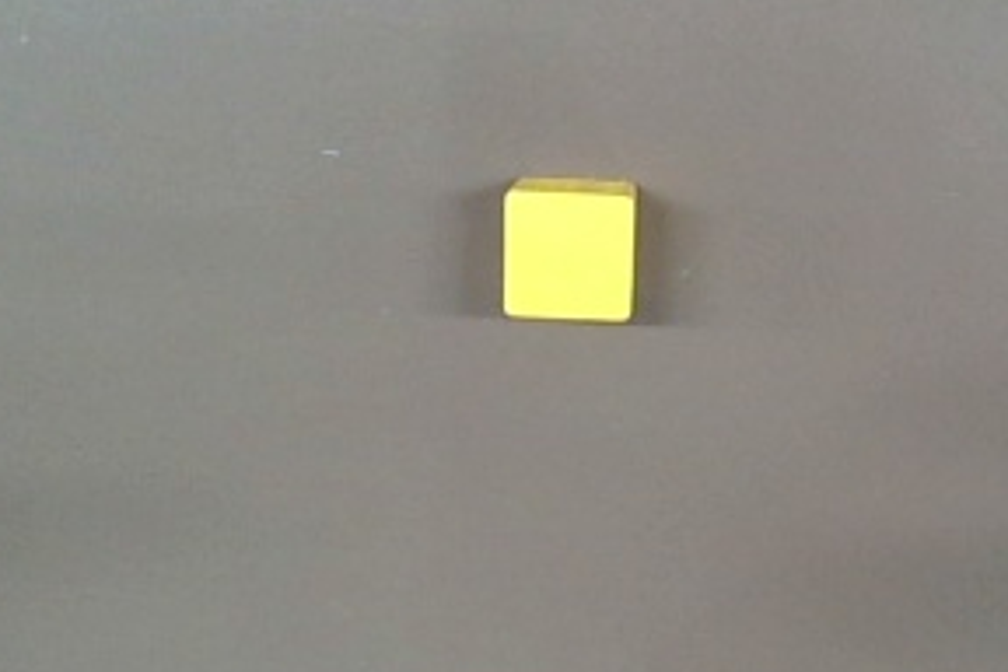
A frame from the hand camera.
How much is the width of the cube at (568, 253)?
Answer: about 5 centimeters
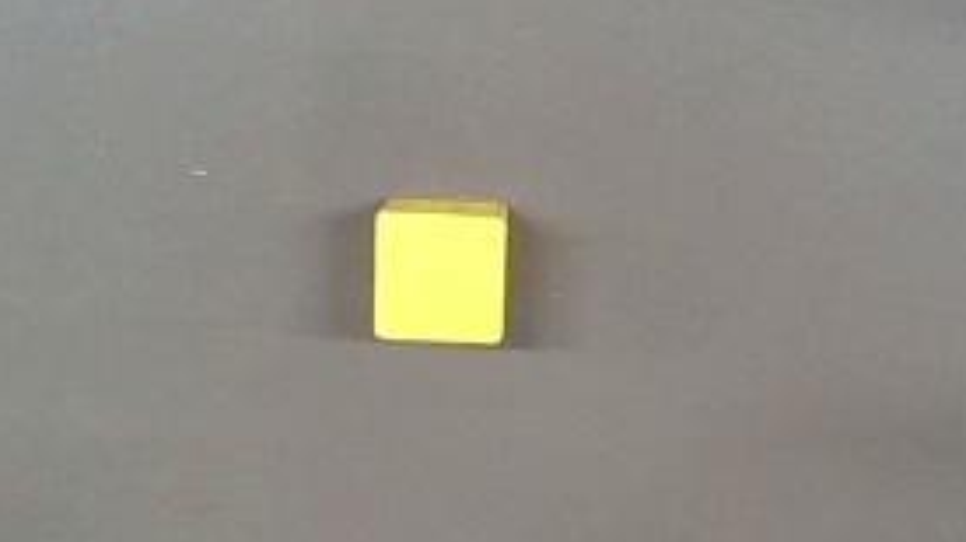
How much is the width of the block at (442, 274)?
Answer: about 5 centimeters
